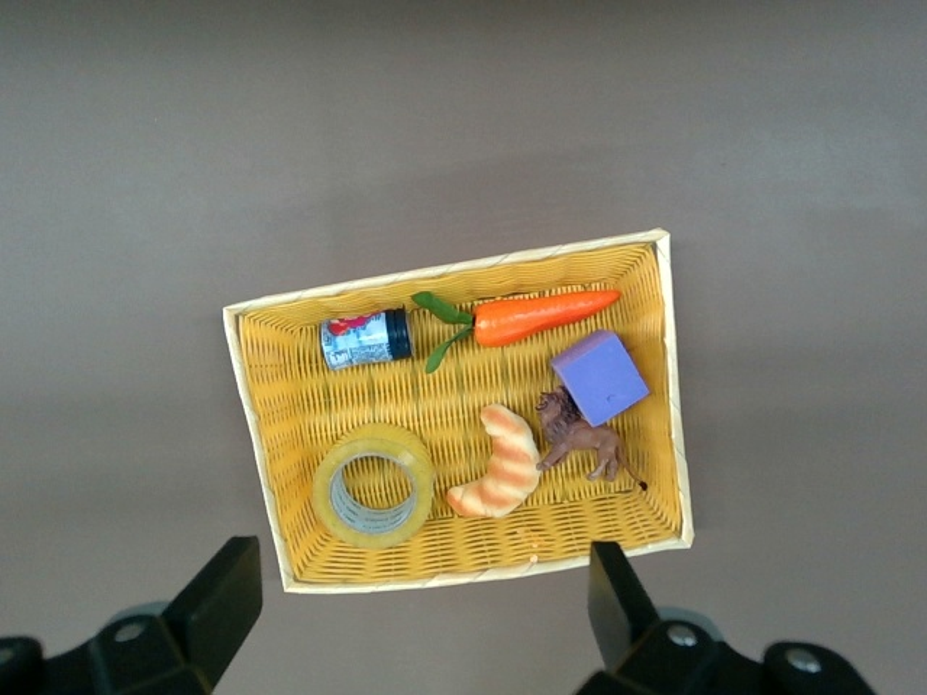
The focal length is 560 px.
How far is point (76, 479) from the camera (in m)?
0.574
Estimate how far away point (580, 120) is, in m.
0.521
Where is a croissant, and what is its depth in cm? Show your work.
Location: (513, 474)
Edges: (480, 515), (521, 418)
Span in pixels = sqrt((521 - 480)^2 + (515 - 418)^2) = 105 px
Real span: about 10.5 cm
Distance from the camera = focal length * real span / span in pixels = 560 * 10.5 / 105 = 56.0 cm
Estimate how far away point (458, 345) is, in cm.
54.8
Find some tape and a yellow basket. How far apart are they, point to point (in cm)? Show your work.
Tape: at (365, 527), depth: about 53.4 cm
Yellow basket: at (304, 406), depth: about 56.0 cm
Offset across the image: about 13.1 cm
Depth offset = 56.0 - 53.4 = 2.6 cm
Total distance = sqrt(offset across the image^2 + depth offset^2) = sqrt(13.1^2 + 2.6^2) = 13.4 cm
